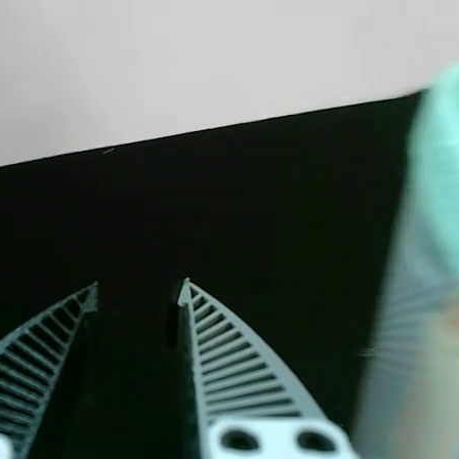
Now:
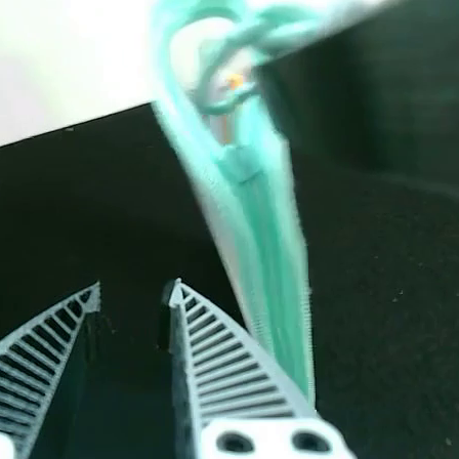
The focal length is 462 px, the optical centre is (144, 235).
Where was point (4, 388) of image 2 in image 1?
on the gripper
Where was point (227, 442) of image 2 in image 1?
on the gripper
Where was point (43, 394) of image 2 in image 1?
on the gripper
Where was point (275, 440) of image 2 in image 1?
on the gripper
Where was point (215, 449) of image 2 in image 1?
on the gripper
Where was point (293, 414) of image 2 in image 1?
on the gripper
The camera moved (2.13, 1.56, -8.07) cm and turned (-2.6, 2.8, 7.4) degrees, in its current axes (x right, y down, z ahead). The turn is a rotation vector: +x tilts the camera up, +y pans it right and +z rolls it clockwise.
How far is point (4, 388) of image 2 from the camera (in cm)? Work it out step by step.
In image 1: it moves with the camera, so can't triangulate
Estimated depth ~ 8.9 cm
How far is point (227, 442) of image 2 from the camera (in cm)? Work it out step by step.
In image 1: it moves with the camera, so can't triangulate
Estimated depth ~ 8.1 cm
